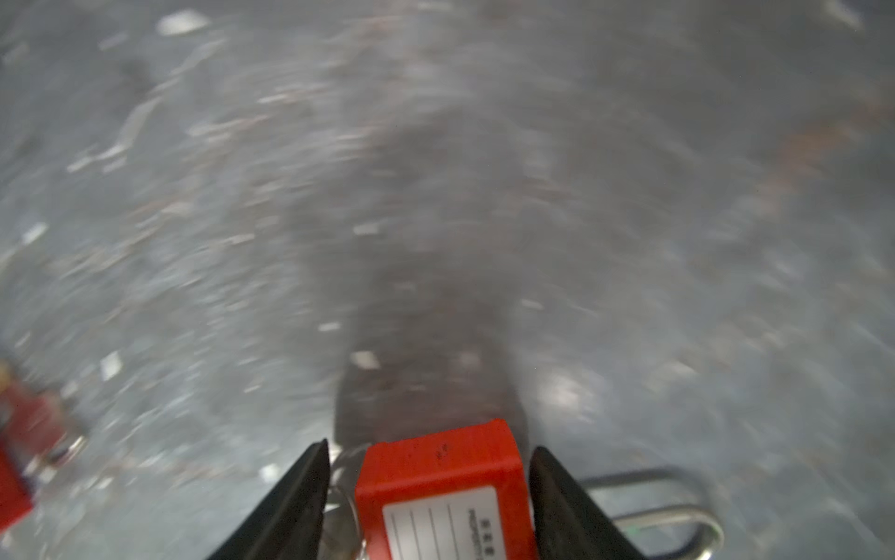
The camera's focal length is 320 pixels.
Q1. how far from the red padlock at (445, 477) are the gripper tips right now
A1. 0.015 m

